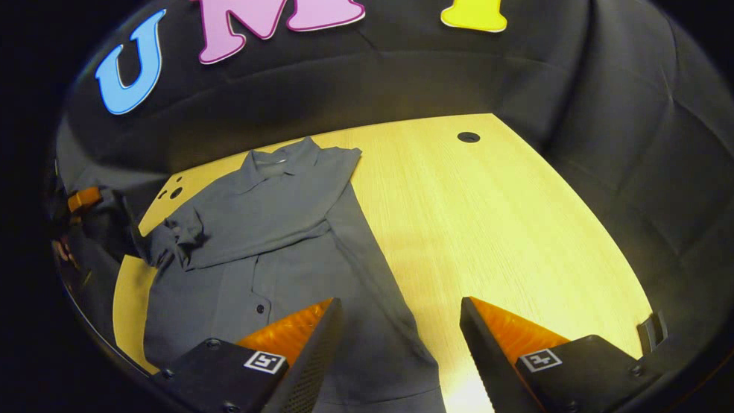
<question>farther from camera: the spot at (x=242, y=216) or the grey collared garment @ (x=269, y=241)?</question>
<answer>the spot at (x=242, y=216)</answer>
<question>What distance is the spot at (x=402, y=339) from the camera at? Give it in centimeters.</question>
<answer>23 cm</answer>
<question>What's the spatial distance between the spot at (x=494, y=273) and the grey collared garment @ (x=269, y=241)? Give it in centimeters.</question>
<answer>34 cm</answer>
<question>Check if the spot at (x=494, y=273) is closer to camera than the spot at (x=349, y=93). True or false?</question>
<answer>true</answer>
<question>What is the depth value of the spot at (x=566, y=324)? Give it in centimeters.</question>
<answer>18 cm</answer>
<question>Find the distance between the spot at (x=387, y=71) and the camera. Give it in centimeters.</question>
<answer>46 cm</answer>
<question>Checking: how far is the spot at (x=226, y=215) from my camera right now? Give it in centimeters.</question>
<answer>44 cm</answer>
